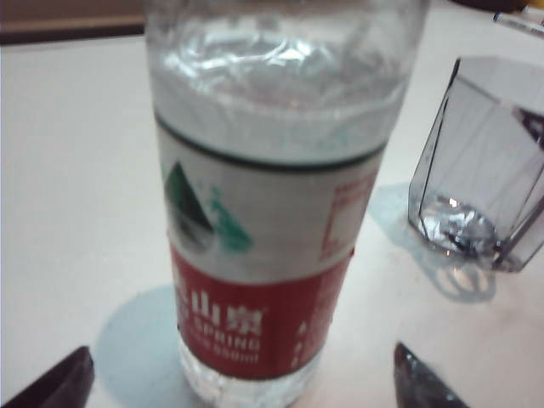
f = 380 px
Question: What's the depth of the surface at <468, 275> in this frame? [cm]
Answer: Depth: 24.0 cm.

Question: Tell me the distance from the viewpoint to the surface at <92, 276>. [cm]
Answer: Maybe 21.2 cm.

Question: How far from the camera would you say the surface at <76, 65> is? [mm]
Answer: 421 mm from the camera.

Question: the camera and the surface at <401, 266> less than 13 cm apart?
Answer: No.

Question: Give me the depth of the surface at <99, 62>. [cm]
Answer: Roughly 43.2 cm.

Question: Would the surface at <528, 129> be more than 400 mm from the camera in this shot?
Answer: No.

